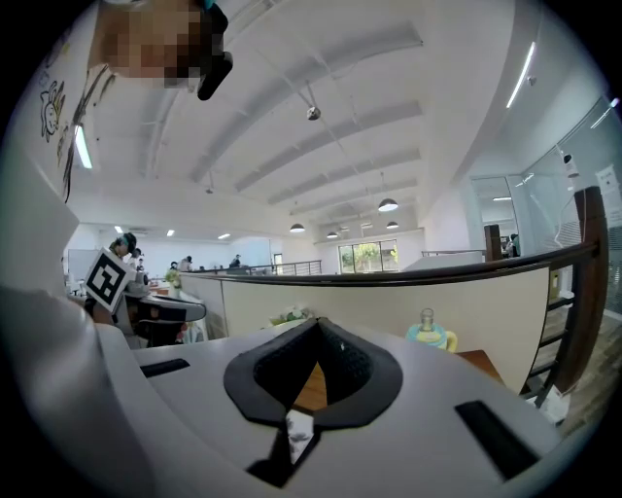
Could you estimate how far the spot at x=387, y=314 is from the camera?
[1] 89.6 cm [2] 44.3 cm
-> [2]
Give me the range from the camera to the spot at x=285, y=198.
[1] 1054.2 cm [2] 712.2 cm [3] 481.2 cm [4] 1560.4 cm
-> [3]
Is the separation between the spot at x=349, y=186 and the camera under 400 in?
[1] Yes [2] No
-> [1]
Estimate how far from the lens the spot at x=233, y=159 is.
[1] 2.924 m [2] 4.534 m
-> [1]
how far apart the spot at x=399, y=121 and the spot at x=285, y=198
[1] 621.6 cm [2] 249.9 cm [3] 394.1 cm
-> [3]
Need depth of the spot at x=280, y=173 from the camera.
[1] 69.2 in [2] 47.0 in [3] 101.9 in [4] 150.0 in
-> [4]
